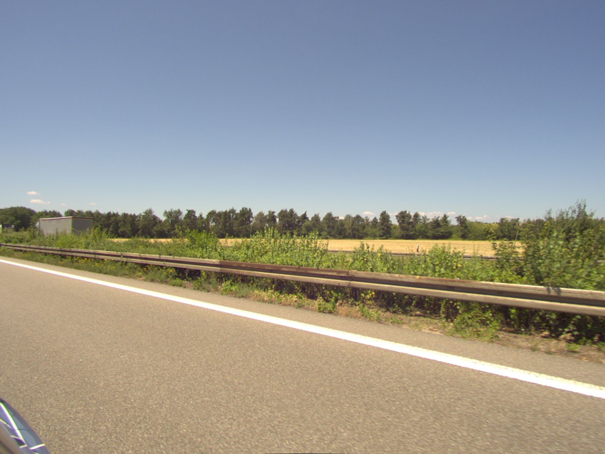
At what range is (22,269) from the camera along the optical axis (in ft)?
50.9

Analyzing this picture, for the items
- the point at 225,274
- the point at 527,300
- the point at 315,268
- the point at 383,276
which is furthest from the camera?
the point at 225,274

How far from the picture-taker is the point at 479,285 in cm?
541

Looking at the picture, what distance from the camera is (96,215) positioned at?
50.9 meters

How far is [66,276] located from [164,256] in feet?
13.0

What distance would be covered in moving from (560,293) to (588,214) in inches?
950

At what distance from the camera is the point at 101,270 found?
13.4 metres

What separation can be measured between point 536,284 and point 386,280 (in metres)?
2.26

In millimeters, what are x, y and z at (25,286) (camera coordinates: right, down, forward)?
(-7549, 1574, 10358)

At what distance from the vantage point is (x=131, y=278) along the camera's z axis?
470 inches

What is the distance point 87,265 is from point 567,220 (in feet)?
86.8

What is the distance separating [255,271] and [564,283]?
588cm

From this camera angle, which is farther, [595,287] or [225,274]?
[225,274]

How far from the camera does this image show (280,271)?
818 centimetres

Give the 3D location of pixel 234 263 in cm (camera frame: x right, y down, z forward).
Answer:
(-162, 84, 904)

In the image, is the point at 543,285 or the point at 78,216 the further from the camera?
the point at 78,216

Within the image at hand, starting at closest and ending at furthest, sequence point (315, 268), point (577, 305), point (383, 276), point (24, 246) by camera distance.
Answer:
1. point (577, 305)
2. point (383, 276)
3. point (315, 268)
4. point (24, 246)

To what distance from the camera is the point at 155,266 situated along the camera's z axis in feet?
39.5

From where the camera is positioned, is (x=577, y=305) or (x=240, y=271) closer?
(x=577, y=305)

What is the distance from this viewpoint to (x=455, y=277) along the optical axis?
585 cm

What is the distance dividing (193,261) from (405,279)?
6.22 metres

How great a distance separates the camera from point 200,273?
11282 mm

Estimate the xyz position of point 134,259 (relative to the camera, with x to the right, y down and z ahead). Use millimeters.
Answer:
(-5682, 1072, 12783)
